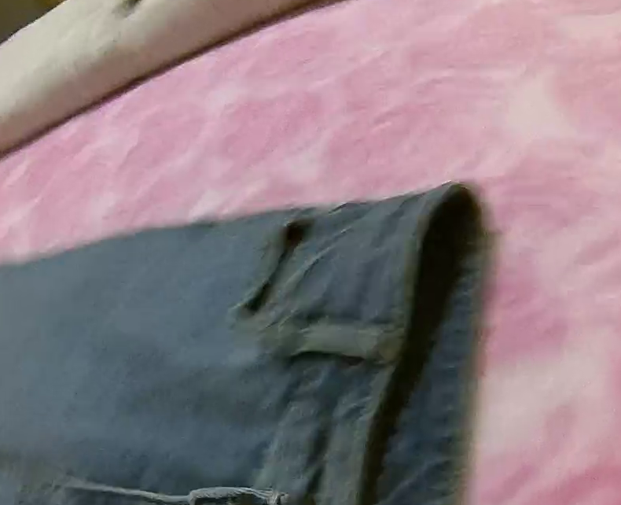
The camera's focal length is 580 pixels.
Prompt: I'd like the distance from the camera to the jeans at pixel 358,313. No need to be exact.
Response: It's 23 centimetres away.

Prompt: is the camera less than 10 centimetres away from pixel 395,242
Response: No.

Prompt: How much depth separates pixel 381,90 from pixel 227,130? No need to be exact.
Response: Pixel 227,130 is 7 centimetres farther back.

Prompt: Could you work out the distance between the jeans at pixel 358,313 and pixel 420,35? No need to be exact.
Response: Estimated: 32 centimetres.

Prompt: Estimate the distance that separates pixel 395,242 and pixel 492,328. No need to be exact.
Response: It comes to 5 centimetres.

